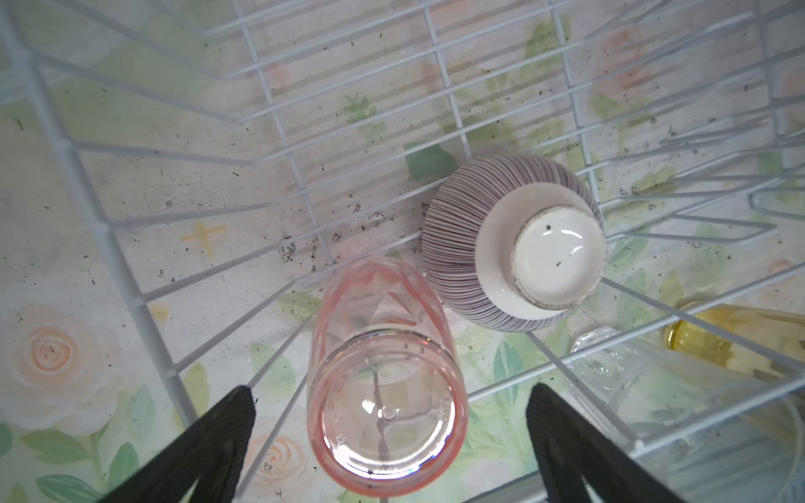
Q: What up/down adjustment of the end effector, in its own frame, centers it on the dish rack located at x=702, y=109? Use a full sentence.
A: The gripper's vertical error to the dish rack located at x=702, y=109, expressed in its own frame, is 7.5 centimetres up.
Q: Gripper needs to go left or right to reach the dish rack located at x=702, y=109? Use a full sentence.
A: Measured against the claw, the dish rack located at x=702, y=109 lies right.
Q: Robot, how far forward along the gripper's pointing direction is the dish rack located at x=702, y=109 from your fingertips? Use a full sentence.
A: For the fingertips to be even with the dish rack located at x=702, y=109, the arm must advance 17.8 centimetres.
